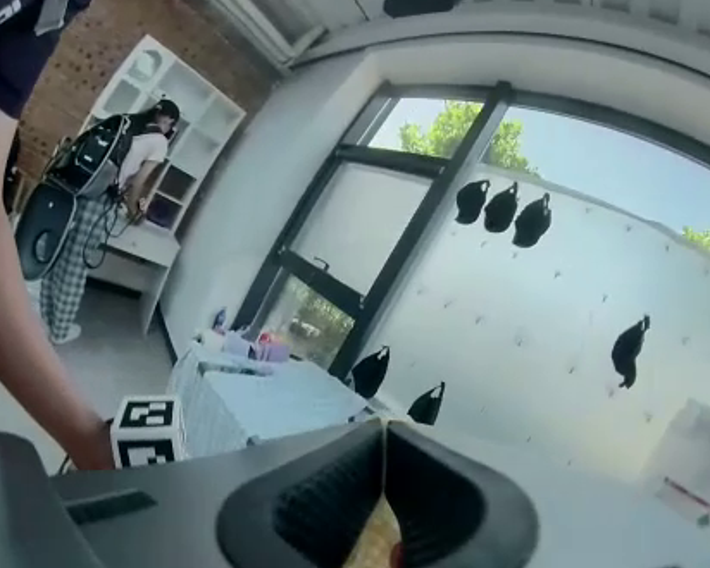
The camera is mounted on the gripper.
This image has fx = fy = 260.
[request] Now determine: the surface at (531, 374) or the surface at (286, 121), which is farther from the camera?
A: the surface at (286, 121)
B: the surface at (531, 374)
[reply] A
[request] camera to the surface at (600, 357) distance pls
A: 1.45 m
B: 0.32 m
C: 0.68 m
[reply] C
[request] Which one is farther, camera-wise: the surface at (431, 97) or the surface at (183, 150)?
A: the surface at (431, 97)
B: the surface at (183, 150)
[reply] B
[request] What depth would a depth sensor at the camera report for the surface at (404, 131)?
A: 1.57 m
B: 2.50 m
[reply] A
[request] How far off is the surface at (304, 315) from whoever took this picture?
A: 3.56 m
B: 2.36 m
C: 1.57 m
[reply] C
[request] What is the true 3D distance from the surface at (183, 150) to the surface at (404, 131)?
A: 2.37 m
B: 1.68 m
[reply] B
